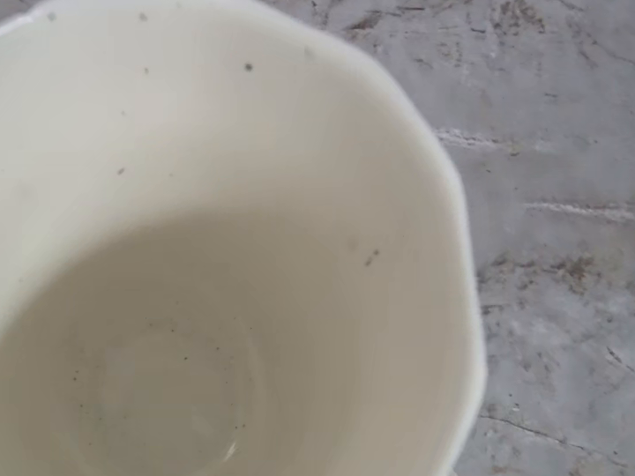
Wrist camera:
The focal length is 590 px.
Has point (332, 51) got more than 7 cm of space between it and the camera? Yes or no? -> yes
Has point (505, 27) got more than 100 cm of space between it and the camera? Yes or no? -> no
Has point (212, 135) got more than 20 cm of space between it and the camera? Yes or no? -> no
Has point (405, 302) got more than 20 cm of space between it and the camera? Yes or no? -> no
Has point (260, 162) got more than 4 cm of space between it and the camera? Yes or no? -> yes
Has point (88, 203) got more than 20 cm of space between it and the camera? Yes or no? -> no
